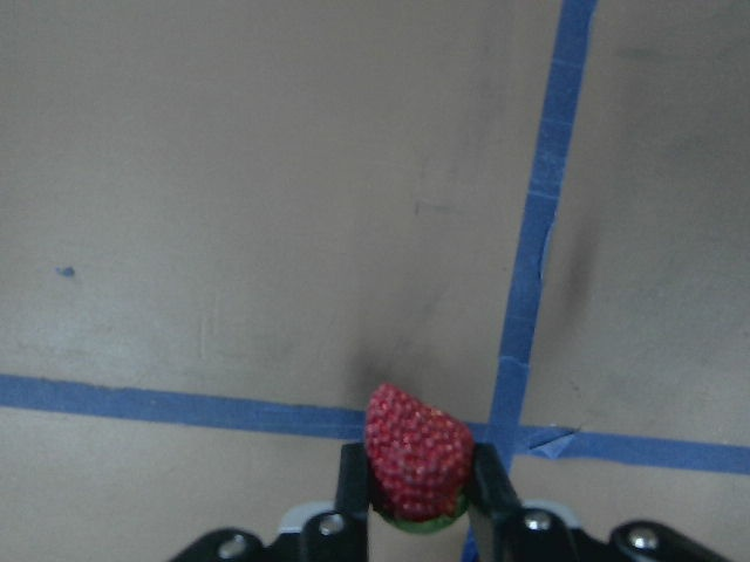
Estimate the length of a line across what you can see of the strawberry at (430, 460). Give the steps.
Real size: about 2.8 cm
Opposite edges: (367, 453), (470, 465)
Size in the image = sqrt((470 - 367)^2 + (465 - 453)^2) = 104 px
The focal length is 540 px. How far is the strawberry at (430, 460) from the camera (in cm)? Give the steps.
Distance = focal length * real size / size in the image = 540 * 2.8 / 104 = 14.5 cm
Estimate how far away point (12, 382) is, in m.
0.155
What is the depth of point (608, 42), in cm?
15.3
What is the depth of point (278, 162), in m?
0.151
